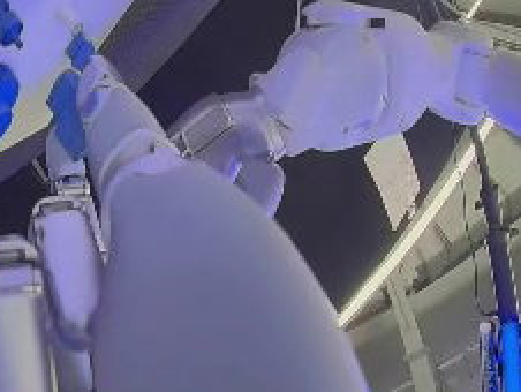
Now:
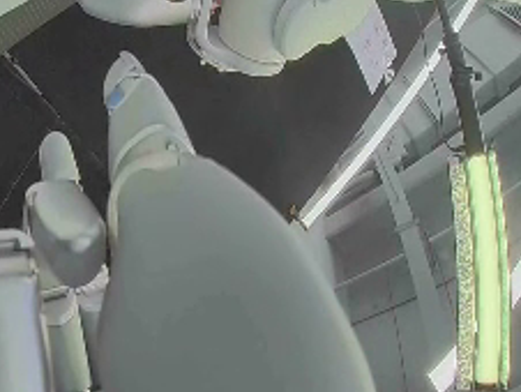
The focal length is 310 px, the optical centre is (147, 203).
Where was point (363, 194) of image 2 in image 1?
[372, 317]
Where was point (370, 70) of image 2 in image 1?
[393, 206]
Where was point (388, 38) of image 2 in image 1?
[413, 172]
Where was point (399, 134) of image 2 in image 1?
[412, 258]
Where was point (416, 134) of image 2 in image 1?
[427, 257]
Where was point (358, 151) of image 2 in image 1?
[371, 274]
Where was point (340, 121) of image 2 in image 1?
[360, 257]
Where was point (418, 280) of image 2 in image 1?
out of view
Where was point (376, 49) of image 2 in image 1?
[401, 184]
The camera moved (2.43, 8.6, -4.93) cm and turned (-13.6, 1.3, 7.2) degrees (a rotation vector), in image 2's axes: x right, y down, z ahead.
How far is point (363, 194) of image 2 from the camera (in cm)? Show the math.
Same point in image 1: (372, 317)
Lens distortion: too large to triangulate
Depth: about 301.2 cm
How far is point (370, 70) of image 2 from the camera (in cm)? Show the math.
Same point in image 1: (393, 206)
Lens distortion: too large to triangulate
Depth: about 103.6 cm
